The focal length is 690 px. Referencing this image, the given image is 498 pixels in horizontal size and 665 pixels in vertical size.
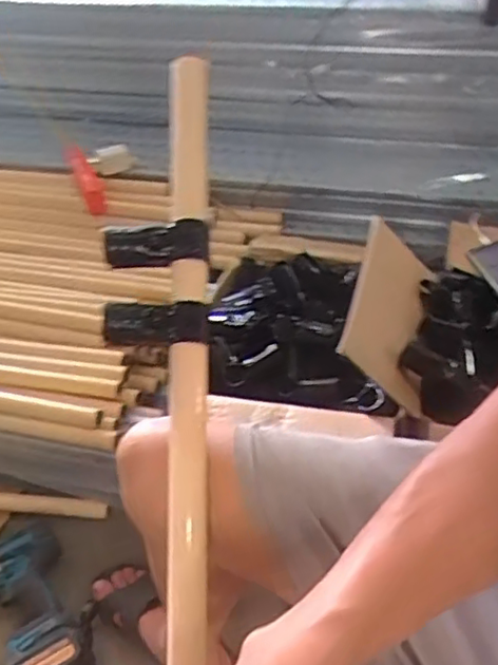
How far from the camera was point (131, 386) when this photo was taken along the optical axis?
103.7 cm

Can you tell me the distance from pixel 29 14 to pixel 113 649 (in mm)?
1174

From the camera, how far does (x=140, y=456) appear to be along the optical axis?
0.526 meters

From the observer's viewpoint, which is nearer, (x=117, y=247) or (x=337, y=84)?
(x=117, y=247)

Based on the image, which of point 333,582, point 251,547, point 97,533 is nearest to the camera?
point 333,582

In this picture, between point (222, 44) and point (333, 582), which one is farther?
point (222, 44)

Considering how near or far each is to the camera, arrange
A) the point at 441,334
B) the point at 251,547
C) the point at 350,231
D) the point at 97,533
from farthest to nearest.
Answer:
the point at 350,231 > the point at 97,533 > the point at 441,334 > the point at 251,547

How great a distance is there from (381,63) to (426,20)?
10.4 cm

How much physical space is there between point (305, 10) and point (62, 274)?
66.2 centimetres

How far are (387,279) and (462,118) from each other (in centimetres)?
56.8

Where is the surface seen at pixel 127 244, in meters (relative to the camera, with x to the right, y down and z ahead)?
(-0.094, -0.067, 0.535)

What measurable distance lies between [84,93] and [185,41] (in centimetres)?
23.9

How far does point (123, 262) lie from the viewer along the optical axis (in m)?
0.548

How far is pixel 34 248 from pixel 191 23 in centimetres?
52.2

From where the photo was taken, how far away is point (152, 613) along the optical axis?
0.883 metres

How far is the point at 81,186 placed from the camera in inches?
54.04

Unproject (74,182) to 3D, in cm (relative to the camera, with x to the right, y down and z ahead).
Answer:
(-34.4, -29.4, 138.3)

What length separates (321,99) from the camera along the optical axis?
54.26 inches

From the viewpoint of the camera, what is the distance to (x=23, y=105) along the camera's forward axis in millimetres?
1499

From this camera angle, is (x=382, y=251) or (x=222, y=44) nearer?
(x=382, y=251)

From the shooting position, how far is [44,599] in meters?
0.925

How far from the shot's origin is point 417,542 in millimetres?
369

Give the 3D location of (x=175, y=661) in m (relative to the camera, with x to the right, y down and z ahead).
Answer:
(-0.051, 0.230, 0.464)
